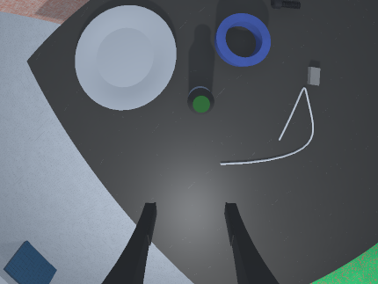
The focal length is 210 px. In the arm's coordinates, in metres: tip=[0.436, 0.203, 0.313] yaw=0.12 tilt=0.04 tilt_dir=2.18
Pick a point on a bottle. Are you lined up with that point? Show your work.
Bottle: at (200, 100)
Going straight down, the gripper lands at: (194, 111)
Gap right in the picture ≈ 0.011 m
Gap up in the picture ≈ 0.026 m
Picture right, in the arm's axes = (cos(yaw), sin(yaw)) = (cos(0.12), sin(0.12)) = (0.993, 0.120)
Picture up, in the arm's axes = (-sin(yaw), cos(yaw)) = (-0.120, 0.993)
Move = gap right * picture right + gap up * picture up = 0.011 * (0.993, 0.120) + 0.026 * (-0.120, 0.993) = (0.008, 0.027) m
New position = tip + move = (0.436, 0.203) + (0.008, 0.027) = (0.444, 0.230) m
Distance to move = sqrt(0.008^2 + 0.027^2) = 0.028 m
Lined up (within 0.02 m)? 0.028 >= 0.02, so no
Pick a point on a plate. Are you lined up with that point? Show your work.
Plate: at (125, 57)
Going straight down, the gripper lands at: (194, 111)
Gap right in the picture ≈ -0.156 m
Gap up in the picture ≈ 0.115 m
Picture right, in the arm's axes = (cos(yaw), sin(yaw)) = (cos(0.12), sin(0.12)) = (0.993, 0.120)
Picture up, in the arm's axes = (-sin(yaw), cos(yaw)) = (-0.120, 0.993)
Move = gap right * picture right + gap up * picture up = -0.156 * (0.993, 0.120) + 0.115 * (-0.120, 0.993) = (-0.169, 0.095) m
New position = tip + move = (0.436, 0.203) + (-0.169, 0.095) = (0.267, 0.298) m
Distance to move = sqrt((-0.169)^2 + 0.095^2) = 0.194 m
Lined up (within 0.02 m)? 0.194 >= 0.02, so no
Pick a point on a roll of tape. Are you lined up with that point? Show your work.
Roll of tape: at (256, 31)
Going straight down, the gripper lands at: (194, 111)
Gap right in the picture ≈ 0.128 m
Gap up in the picture ≈ 0.172 m
Picture right, in the arm's axes = (cos(yaw), sin(yaw)) = (cos(0.12), sin(0.12)) = (0.993, 0.120)
Picture up, in the arm's axes = (-sin(yaw), cos(yaw)) = (-0.120, 0.993)
Move = gap right * picture right + gap up * picture up = 0.128 * (0.993, 0.120) + 0.172 * (-0.120, 0.993) = (0.106, 0.186) m
New position = tip + move = (0.436, 0.203) + (0.106, 0.186) = (0.542, 0.389) m
Distance to move = sqrt(0.106^2 + 0.186^2) = 0.214 m
Lined up (within 0.02 m)? 0.214 >= 0.02, so no
